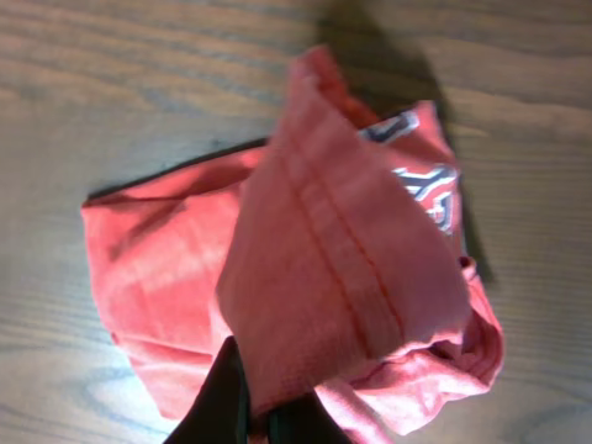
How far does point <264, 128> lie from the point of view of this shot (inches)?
9.7 inches
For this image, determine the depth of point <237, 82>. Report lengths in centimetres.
23.7 centimetres
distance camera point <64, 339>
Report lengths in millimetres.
285 millimetres
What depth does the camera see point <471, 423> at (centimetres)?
31.0 centimetres
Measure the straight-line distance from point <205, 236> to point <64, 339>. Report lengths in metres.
0.149 metres
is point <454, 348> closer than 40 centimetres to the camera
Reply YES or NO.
YES
